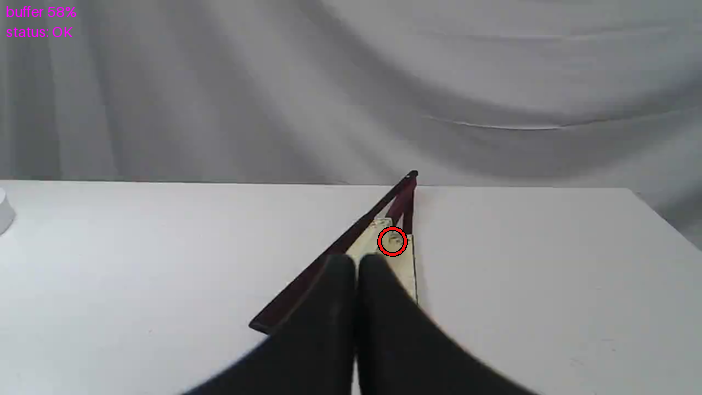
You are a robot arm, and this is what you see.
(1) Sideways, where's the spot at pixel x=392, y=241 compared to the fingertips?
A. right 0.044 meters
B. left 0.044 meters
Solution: A
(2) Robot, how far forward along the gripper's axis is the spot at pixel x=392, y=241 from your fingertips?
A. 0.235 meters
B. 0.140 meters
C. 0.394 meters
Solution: C
